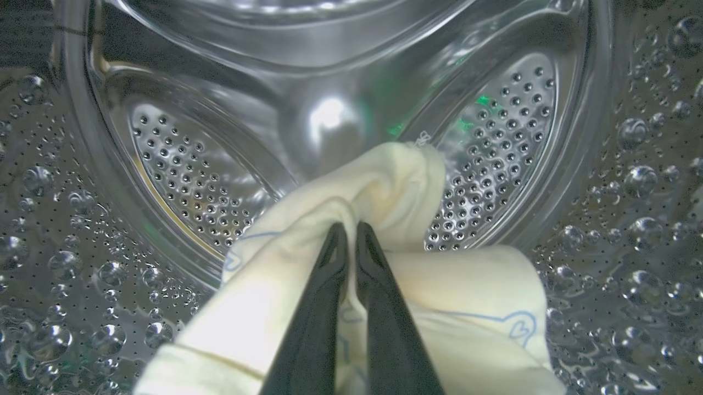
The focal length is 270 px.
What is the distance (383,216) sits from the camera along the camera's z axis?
117 millimetres

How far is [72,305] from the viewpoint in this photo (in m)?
0.20

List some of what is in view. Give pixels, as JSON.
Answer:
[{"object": "cream-yellow clothes", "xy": [400, 180]}]
